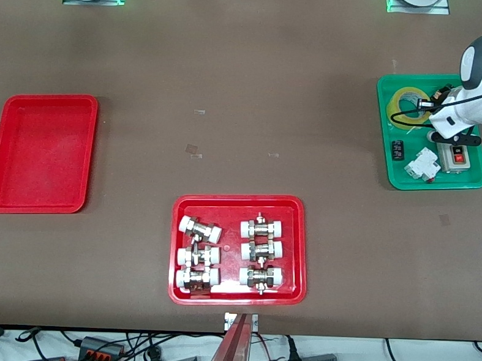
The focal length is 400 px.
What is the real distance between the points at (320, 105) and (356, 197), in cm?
28.0
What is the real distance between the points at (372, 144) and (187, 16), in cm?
68.6
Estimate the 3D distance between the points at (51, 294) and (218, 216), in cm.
45.1
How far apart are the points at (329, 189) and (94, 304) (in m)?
0.660
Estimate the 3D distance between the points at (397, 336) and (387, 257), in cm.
18.1
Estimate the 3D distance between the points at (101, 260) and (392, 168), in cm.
79.6
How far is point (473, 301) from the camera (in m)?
0.981
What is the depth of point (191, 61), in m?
1.201
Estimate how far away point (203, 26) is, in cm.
124.0
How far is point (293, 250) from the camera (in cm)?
101.0
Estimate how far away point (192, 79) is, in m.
1.185
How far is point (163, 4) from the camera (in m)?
1.267
